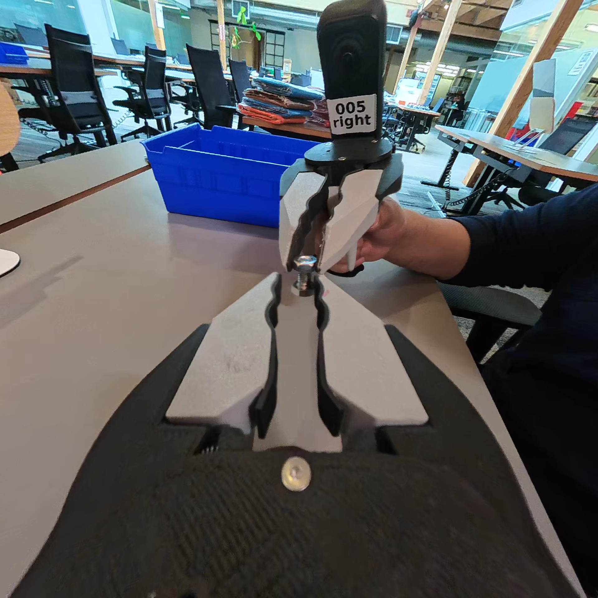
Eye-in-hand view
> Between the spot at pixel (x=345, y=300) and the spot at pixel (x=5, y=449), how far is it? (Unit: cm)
Looks like 22.9 centimeters.
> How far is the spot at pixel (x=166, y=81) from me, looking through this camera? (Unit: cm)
339.5 centimeters or so.
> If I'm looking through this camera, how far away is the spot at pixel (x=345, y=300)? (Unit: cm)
About 10.8 centimeters from the camera.
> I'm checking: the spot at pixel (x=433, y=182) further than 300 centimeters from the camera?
Yes.
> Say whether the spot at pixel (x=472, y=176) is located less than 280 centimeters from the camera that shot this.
No.
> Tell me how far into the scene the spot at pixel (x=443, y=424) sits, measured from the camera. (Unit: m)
Depth: 0.062 meters.
